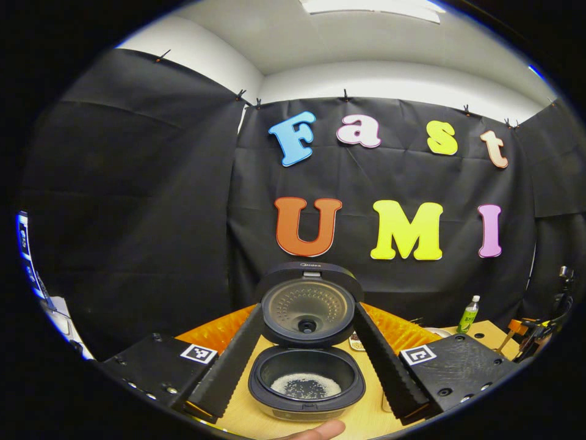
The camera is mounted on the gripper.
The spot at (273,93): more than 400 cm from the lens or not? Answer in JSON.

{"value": false}

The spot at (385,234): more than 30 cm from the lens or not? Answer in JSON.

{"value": true}

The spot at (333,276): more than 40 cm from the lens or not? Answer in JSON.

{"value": false}

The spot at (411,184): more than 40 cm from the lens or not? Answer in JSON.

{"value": true}

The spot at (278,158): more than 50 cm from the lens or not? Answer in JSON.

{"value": true}

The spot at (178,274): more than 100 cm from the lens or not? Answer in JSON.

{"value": false}

